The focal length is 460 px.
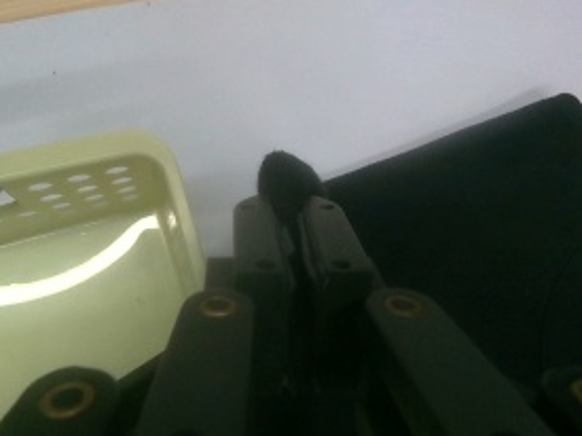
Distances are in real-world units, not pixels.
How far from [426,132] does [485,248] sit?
78 millimetres

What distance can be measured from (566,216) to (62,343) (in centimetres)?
29.4

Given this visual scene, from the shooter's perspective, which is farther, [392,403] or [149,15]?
[149,15]

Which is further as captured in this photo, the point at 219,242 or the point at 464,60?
the point at 464,60

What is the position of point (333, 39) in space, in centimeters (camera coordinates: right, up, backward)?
(2.5, 11.1, -28.6)

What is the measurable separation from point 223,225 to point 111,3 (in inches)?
6.27

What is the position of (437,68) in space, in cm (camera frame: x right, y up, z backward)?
(9.2, 9.5, -30.2)

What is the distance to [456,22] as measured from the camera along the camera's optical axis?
1.016 ft

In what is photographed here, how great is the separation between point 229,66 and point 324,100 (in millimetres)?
61

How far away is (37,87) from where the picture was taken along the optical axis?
0.777ft

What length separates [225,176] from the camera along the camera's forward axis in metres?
0.258

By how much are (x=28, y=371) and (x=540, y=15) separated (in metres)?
0.385

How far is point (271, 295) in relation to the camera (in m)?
0.081

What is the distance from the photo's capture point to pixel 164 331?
237mm

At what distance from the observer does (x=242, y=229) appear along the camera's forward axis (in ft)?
0.318

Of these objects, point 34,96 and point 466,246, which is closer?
point 34,96

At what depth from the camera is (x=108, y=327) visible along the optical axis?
23.0 cm

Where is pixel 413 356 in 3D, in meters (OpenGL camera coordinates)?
(0.016, -0.018, -0.063)

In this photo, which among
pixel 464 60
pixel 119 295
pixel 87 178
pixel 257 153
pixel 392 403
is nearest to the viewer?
pixel 392 403

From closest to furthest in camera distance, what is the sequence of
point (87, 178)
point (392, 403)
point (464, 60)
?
point (392, 403) → point (87, 178) → point (464, 60)

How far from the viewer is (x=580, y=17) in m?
0.336

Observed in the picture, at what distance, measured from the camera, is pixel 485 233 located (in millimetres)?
278

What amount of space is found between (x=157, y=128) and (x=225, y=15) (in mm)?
81
